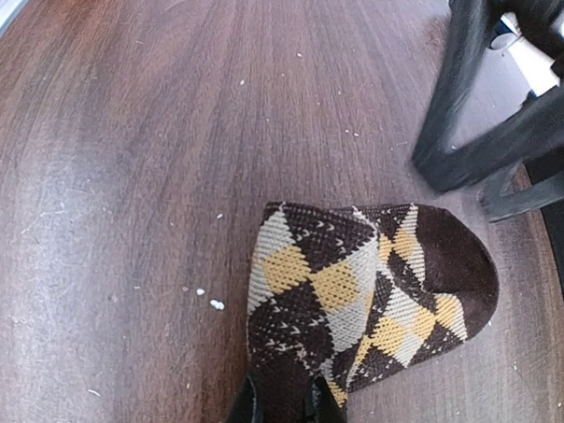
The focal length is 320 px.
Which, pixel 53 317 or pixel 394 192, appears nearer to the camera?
pixel 53 317

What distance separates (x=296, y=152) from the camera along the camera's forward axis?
0.140 metres

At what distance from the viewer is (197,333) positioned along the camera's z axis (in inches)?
3.78

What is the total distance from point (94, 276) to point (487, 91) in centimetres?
39.3

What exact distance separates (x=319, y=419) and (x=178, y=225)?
0.077 m

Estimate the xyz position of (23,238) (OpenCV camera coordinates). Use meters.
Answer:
(-0.087, 0.009, 0.082)

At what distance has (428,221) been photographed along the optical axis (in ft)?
0.471

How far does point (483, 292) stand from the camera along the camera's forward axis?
0.128 meters

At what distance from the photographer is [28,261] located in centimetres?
8.0

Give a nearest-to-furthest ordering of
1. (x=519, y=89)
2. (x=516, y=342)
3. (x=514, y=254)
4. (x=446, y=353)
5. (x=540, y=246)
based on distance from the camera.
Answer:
(x=446, y=353) < (x=516, y=342) < (x=514, y=254) < (x=540, y=246) < (x=519, y=89)

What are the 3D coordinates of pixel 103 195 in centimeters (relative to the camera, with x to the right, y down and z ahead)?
(-6.3, -0.6, 10.0)

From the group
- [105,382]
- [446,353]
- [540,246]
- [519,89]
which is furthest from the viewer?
[519,89]

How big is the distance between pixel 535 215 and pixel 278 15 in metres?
0.282

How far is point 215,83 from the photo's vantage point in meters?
0.138

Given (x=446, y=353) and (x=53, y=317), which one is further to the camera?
(x=446, y=353)

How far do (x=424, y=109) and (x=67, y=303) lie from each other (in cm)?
23.4

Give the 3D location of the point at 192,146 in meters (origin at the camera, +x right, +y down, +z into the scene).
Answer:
(-0.035, -0.026, 0.121)

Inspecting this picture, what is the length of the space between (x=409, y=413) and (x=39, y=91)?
0.214m

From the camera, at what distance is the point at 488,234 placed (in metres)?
0.184

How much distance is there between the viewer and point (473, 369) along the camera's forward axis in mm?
137

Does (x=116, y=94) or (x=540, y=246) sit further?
(x=540, y=246)

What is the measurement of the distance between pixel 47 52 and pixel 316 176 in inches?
5.63

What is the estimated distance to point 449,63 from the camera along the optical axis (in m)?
0.075
